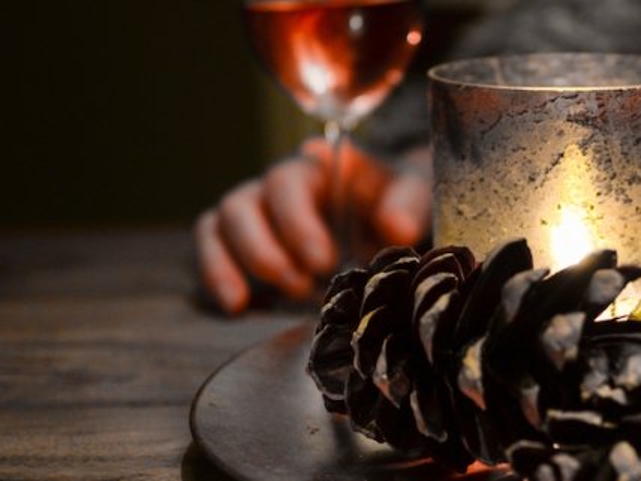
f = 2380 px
### Work out how far the dark brown pine cone @ <393, 349> is from the camera's viewpoint.
1) 156.2 cm
2) 75.0 cm
2

### how far between the mercury glass candle holder @ <574, 159> and the dark brown pine cone @ <393, 349>
1) 16.1 cm
2) 10.8 cm
2

### is the camera less than 50 cm away from the mercury glass candle holder @ <574, 159>
1) Yes
2) No
2

### Could you estimate how far pixel <520, 342> is from the camera?
1) 73.6 cm
2) 42.2 cm
1

